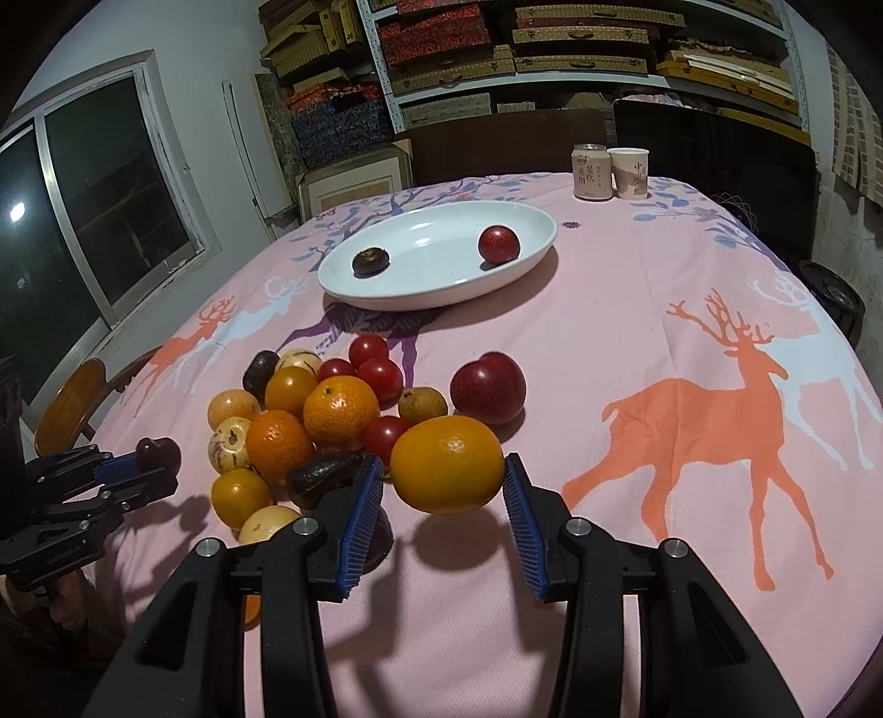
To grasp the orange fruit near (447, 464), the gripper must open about 4.0 centimeters.
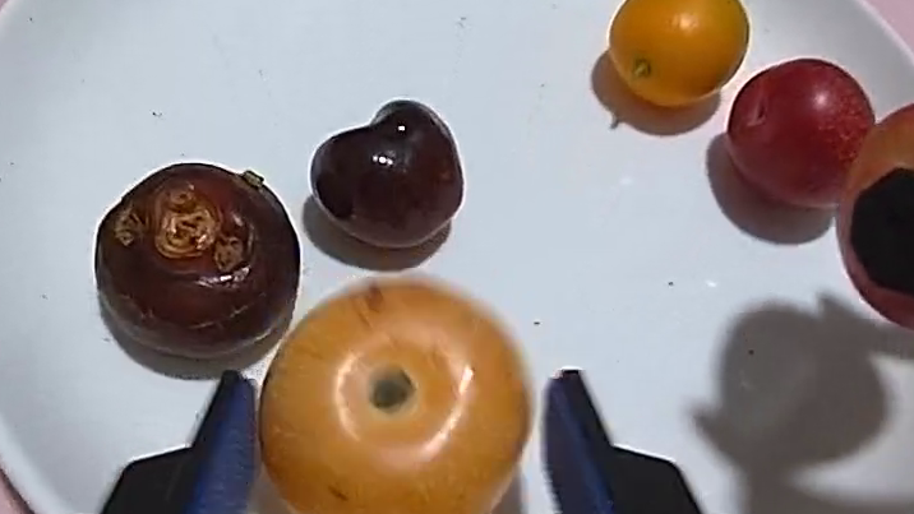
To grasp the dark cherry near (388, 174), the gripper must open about 3.2 centimeters.
